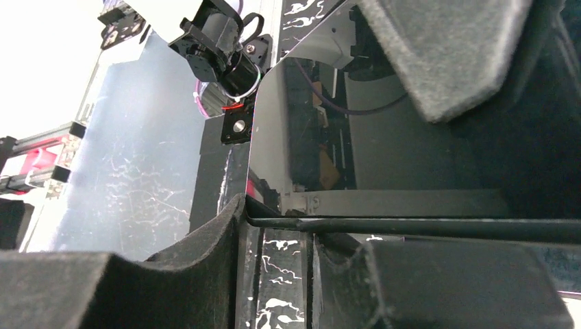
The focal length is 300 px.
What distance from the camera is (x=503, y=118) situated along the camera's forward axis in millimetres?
50

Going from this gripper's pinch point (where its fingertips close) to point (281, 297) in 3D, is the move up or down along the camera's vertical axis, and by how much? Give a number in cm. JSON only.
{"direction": "down", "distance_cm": 12.4}

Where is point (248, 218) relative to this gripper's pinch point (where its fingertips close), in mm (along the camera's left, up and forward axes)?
(11, -5, -16)

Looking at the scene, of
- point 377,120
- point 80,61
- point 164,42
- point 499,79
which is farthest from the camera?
point 80,61

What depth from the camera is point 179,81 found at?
57.4cm

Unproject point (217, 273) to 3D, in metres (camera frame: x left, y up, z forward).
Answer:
(0.019, -0.028, 0.078)

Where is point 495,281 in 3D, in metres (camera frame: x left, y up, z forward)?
(-0.022, -0.012, 0.032)

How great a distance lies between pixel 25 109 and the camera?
834 mm

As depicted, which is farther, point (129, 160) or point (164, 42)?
point (164, 42)

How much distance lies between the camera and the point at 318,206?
0.098 metres

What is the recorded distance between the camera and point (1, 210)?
81.4 centimetres

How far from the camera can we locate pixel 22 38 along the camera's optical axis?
0.857 meters

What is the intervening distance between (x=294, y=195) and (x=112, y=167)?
571 millimetres

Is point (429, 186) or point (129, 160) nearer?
point (429, 186)

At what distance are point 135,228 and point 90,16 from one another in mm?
812

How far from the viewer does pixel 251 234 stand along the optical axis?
0.373 m

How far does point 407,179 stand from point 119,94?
743mm

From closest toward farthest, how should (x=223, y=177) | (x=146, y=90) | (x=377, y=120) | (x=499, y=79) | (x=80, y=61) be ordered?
1. (x=499, y=79)
2. (x=377, y=120)
3. (x=223, y=177)
4. (x=146, y=90)
5. (x=80, y=61)

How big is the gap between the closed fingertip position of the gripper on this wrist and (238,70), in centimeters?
31.3

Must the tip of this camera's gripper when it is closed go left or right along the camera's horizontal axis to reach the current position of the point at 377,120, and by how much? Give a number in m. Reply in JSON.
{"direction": "right", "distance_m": 0.031}

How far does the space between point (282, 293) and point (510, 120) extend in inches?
12.37

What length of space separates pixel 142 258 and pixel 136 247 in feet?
0.084

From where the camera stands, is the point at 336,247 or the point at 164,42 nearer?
the point at 336,247

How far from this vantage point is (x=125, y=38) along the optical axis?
0.729 m

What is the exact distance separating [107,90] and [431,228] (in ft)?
2.665

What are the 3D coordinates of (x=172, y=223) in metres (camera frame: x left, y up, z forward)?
(0.176, -0.083, 0.438)

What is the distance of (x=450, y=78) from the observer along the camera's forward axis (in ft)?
0.153
